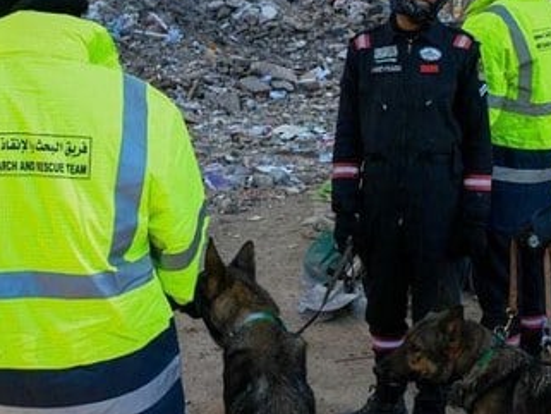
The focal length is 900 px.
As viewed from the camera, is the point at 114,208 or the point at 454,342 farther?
the point at 454,342

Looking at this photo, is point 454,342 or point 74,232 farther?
point 454,342

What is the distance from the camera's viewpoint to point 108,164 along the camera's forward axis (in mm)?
1818

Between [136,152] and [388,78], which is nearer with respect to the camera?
[136,152]

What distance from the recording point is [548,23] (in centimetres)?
408

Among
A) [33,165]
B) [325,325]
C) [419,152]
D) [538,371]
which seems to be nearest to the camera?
[33,165]

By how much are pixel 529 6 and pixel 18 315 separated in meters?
3.01

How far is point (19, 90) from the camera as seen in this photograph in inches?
72.1

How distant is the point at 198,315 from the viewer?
3.12m

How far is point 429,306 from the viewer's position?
3839 mm

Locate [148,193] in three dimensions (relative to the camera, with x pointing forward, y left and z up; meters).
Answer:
(1.88, 0.26, 0.03)

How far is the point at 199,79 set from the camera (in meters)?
13.2

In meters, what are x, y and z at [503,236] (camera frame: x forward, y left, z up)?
(4.21, -1.07, -0.14)

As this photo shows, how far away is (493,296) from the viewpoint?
14.2 ft

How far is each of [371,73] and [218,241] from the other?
3465mm

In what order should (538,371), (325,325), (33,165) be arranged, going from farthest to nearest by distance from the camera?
(325,325)
(538,371)
(33,165)

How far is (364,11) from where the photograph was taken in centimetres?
1876

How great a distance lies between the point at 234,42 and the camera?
16433mm

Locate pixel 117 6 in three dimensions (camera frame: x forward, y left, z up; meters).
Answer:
(16.34, 2.87, 3.65)

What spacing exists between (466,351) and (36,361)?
5.91ft

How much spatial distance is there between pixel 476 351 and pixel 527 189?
1222mm

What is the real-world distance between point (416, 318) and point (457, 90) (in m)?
0.99

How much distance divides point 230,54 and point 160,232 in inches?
540
